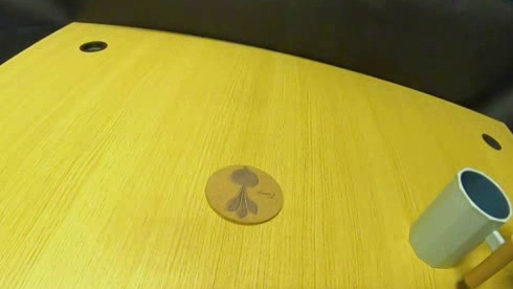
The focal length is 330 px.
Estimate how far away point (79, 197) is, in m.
0.334
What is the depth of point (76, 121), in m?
0.428
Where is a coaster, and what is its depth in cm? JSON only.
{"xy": [244, 194], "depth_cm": 37.7}
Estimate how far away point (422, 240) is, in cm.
32.8
